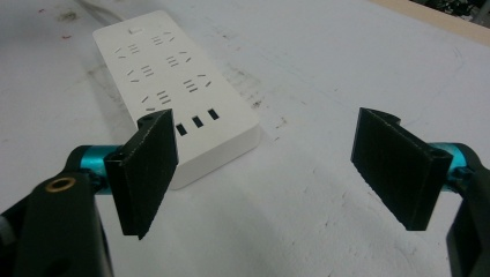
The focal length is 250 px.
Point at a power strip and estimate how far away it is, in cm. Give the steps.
Location: (168, 77)
Opposite edges: (131, 113), (214, 68)
Size in pixels = sqrt((214 - 131)^2 + (113 - 68)^2) = 94 px
Real size ≈ 8.3 cm
Distance from the camera = focal length * real size / size in pixels = 250 * 8.3 / 94 = 22.1 cm
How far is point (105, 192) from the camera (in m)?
0.08
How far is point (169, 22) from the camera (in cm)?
28.4
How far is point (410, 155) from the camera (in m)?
0.08
